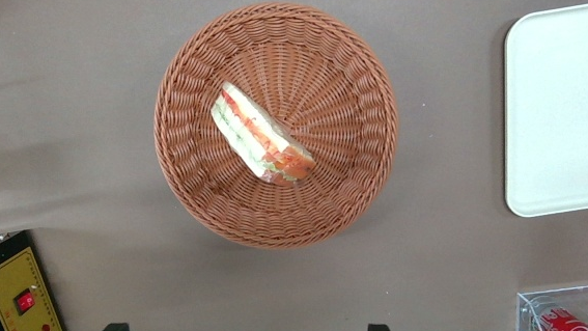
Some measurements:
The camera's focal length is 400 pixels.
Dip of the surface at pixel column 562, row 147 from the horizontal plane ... 0°
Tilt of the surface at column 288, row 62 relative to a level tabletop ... 2°
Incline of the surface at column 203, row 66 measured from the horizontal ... 58°
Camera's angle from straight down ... 11°
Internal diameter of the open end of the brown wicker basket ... 27 cm
